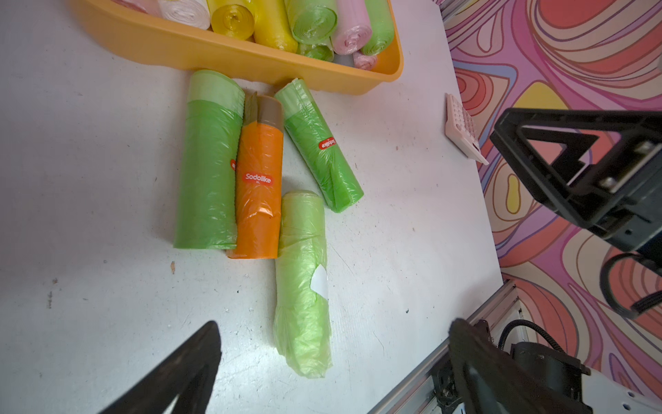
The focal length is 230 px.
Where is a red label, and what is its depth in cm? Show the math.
Location: (251, 177)
Edge pixels: (244, 175), (273, 181)
Apparent size = √((273 - 244)² + (181 - 175)²) = 30 px
True size ≈ 2.5 cm
Distance = focal length · true size / apparent size = 230 · 2.5 / 30 = 19.2 cm
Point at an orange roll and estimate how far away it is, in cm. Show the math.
Location: (260, 141)
Edge pixels: (252, 258), (266, 96)
Apparent size = √((266 - 252)² + (258 - 96)²) = 163 px
True size ≈ 14.4 cm
Distance = focal length · true size / apparent size = 230 · 14.4 / 163 = 20.3 cm
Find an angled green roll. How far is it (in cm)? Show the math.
Location: (214, 107)
Edge pixels: (204, 248), (218, 73)
Apparent size = √((218 - 204)² + (248 - 73)²) = 176 px
True size ≈ 14.5 cm
Distance = focal length · true size / apparent size = 230 · 14.5 / 176 = 18.9 cm
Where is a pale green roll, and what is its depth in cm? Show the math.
Location: (311, 15)
Edge pixels: (289, 22), (337, 22)
Apparent size = 337 - 289 = 48 px
True size ≈ 4.8 cm
Distance = focal length · true size / apparent size = 230 · 4.8 / 48 = 23.0 cm
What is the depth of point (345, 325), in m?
0.286
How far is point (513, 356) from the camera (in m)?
0.346
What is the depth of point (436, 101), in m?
0.521
